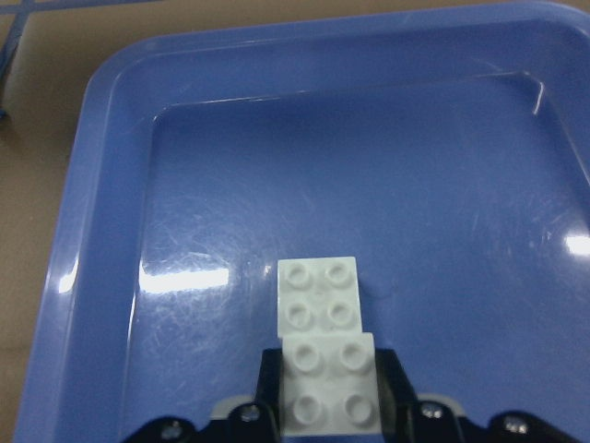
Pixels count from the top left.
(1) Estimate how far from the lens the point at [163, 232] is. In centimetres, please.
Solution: 20.8 cm
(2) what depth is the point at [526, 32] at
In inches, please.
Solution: 8.9 in
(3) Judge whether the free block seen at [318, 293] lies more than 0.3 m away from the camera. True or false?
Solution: False
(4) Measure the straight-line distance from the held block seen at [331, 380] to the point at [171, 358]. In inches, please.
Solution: 2.9 in
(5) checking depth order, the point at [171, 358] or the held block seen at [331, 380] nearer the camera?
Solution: The held block seen at [331, 380]
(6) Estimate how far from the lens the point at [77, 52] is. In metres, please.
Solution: 0.276 m
